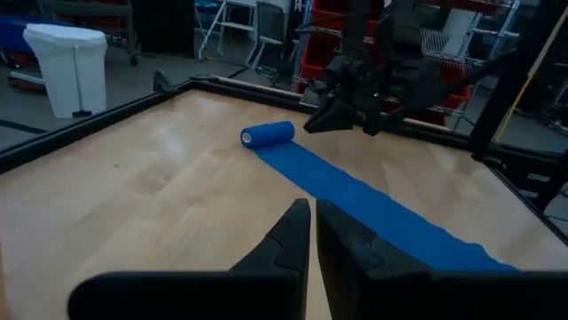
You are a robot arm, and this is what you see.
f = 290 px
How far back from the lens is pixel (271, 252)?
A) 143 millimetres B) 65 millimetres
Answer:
B
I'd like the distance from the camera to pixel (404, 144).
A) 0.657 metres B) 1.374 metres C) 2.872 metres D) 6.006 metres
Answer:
A
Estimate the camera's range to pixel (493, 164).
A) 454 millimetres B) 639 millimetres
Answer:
B
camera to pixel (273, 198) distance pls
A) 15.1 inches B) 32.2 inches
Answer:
A
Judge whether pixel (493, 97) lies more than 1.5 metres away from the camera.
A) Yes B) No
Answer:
B
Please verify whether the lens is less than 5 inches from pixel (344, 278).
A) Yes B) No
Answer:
A
